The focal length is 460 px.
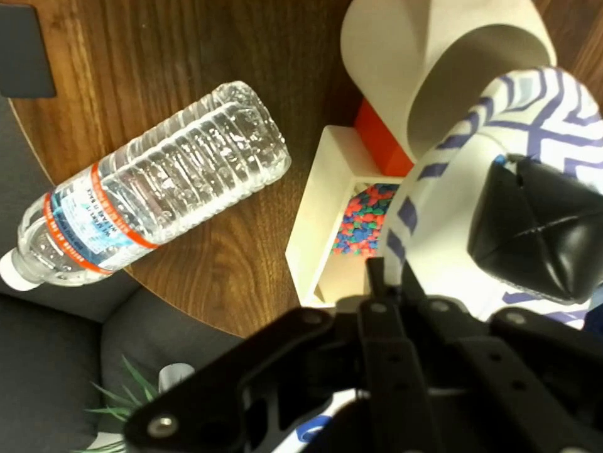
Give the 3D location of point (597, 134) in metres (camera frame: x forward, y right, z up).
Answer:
(0.175, 0.113, 0.035)

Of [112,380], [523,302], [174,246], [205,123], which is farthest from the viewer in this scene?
[112,380]

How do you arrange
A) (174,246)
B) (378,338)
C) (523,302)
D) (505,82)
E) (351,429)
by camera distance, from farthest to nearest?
(174,246) > (523,302) > (505,82) > (378,338) > (351,429)

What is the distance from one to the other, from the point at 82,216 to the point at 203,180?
7.7 cm

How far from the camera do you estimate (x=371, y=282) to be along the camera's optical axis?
147mm

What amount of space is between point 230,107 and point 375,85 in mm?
81

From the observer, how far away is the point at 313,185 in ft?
1.156

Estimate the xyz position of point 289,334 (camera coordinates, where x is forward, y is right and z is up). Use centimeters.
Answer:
(11.4, -0.3, -2.7)

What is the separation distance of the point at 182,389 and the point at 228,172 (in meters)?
0.186

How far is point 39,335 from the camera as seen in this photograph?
3.421 feet

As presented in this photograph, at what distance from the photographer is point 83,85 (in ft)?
0.889

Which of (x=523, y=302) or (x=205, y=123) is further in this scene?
(x=205, y=123)

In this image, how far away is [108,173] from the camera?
27.3 centimetres

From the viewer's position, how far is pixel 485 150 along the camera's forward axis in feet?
0.605

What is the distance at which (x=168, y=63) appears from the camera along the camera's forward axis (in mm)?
274

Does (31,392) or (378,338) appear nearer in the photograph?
(378,338)

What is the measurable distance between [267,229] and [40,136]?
17.9cm

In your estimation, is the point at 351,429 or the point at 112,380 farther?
the point at 112,380

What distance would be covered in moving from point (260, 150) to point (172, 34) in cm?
8.2

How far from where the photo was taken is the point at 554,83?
15.9cm

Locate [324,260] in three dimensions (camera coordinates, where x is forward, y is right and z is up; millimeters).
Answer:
(334, 17, -24)

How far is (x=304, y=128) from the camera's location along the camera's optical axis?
330mm

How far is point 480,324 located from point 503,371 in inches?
1.33
